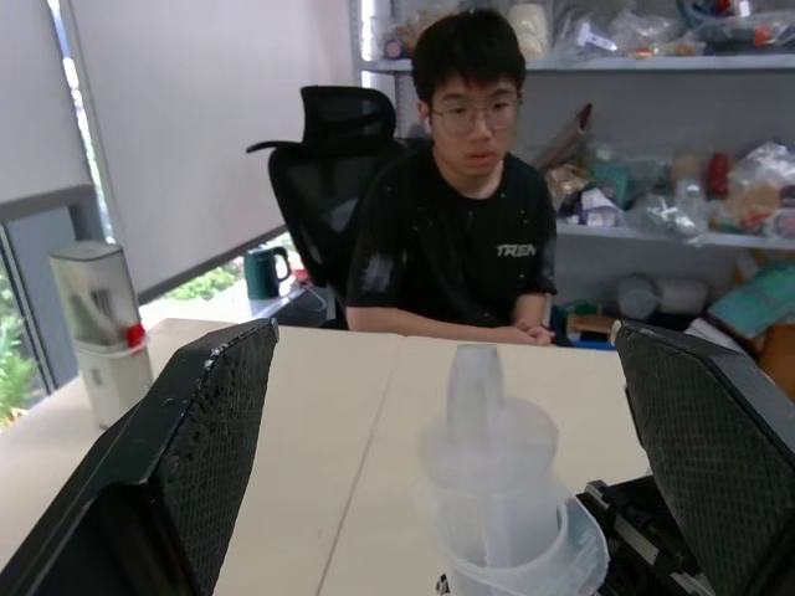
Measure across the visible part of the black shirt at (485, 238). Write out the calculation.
Physical size ≈ 39.9 cm
Endpoints: (361, 226), (553, 246)
Apparent size = sqrt((553 - 361)^2 + (246 - 226)^2) = 193 px
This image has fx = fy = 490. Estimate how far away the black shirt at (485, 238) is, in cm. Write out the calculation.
Distance from the camera = focal length * physical size / apparent size = 490 * 39.9 / 193 = 101.3 cm
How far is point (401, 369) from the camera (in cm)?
61.8
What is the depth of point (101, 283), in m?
0.444
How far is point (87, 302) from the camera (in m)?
0.443
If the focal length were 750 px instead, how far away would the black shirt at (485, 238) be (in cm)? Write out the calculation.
Distance from the camera = focal length * physical size / apparent size = 750 * 39.9 / 193 = 155.1 cm
